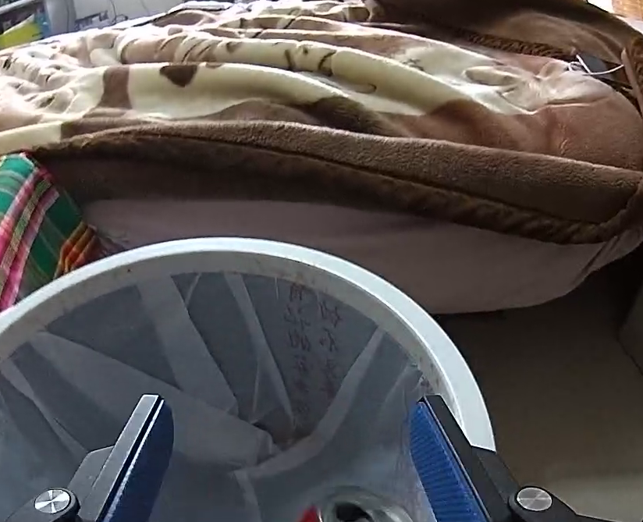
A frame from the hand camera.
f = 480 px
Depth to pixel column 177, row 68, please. Around 66.0 centimetres.
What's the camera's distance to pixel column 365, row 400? Its depth is about 23.9 centimetres.
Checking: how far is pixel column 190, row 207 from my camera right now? The camera is 48.3 centimetres from pixel column 190, row 207.
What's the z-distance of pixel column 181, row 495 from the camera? About 27.5 centimetres from the camera.
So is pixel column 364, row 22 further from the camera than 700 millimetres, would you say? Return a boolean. true
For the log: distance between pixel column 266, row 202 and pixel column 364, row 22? It's about 75.7 centimetres.
